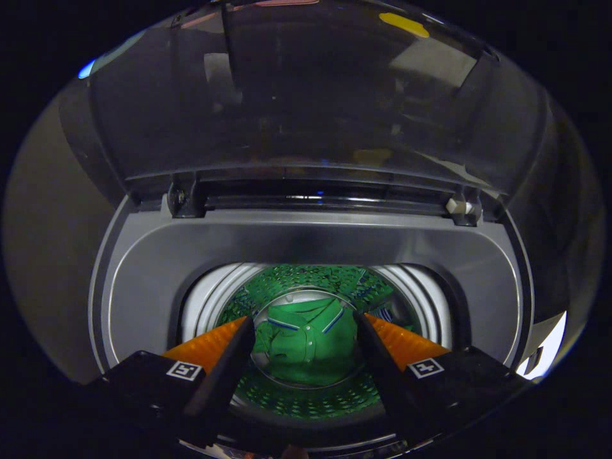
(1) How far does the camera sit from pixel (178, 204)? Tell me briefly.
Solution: Somewhere near 6.1 in.
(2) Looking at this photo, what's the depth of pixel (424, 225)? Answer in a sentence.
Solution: It's roughly 6.0 in from the lens.
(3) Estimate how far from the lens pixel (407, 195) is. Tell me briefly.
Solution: Depth: 6.9 in.
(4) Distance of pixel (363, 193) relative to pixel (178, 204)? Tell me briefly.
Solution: About 6.3 in apart.
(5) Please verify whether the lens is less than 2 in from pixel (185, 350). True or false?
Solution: false
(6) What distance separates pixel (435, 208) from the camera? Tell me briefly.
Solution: Close to 6.9 in.
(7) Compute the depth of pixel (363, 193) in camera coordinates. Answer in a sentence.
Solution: The camera is 7.0 in from pixel (363, 193).
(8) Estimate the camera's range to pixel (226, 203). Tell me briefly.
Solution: Depth: 6.8 in.
